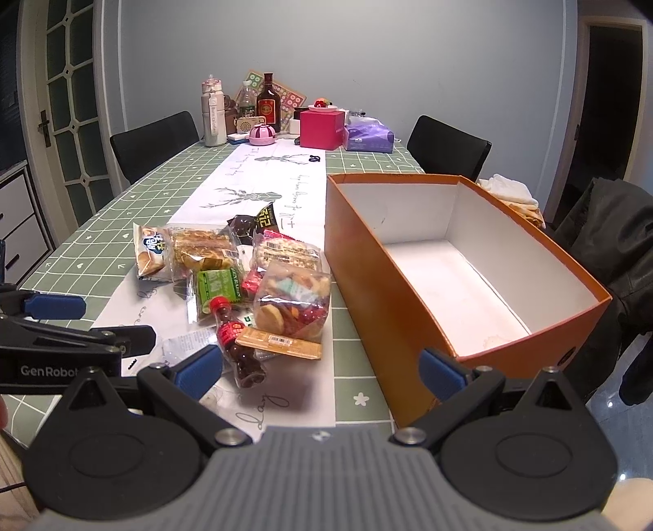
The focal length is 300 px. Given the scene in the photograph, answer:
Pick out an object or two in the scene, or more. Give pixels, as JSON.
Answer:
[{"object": "bottle", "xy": [234, 347]}]

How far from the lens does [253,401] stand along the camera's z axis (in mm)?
247

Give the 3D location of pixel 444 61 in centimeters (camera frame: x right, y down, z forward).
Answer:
(49.0, -86.4, 93.6)

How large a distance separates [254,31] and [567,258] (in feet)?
4.141

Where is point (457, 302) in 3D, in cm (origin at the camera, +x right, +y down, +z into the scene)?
(17.1, 3.3, 35.9)

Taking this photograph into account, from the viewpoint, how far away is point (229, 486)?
0.041m

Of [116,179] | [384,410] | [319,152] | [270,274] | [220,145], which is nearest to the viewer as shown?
[384,410]

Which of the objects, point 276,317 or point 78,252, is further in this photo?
point 78,252

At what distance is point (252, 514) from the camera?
1.40 inches

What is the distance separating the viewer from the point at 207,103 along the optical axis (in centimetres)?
85.3

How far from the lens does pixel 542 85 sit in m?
0.909

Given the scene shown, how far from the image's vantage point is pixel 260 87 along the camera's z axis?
3.407 feet

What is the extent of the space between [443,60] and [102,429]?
1.373 metres

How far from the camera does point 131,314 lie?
0.320 meters

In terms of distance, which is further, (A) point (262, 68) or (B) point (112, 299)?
(A) point (262, 68)

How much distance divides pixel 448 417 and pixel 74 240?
2.137ft

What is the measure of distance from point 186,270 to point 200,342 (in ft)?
0.324

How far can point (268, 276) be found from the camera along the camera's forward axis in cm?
29.6
